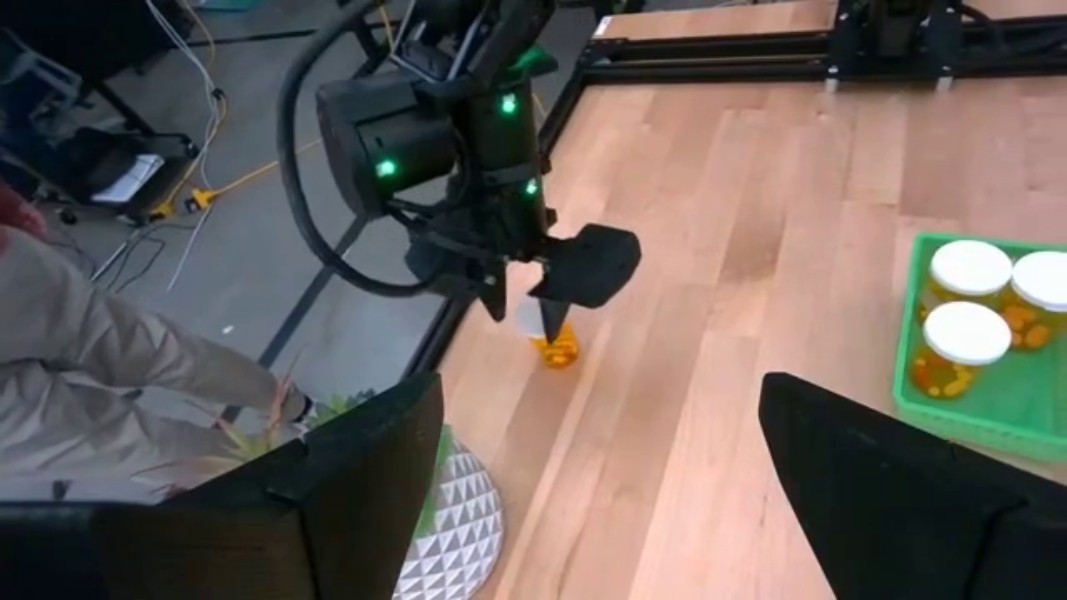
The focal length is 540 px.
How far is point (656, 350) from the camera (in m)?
0.485
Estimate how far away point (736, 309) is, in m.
0.487
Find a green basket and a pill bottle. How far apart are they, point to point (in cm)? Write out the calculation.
Green basket: at (1031, 384), depth ~ 38.3 cm
Pill bottle: at (964, 344), depth ~ 34.8 cm
Gap in the image plane ~ 8.2 cm
Depth gap = 38.3 - 34.8 = 3.5 cm
Total distance = sqrt(gap in the image plane**2 + depth gap**2) = sqrt(8.2**2 + 3.5**2) = 8.9 cm
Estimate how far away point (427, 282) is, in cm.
35.9
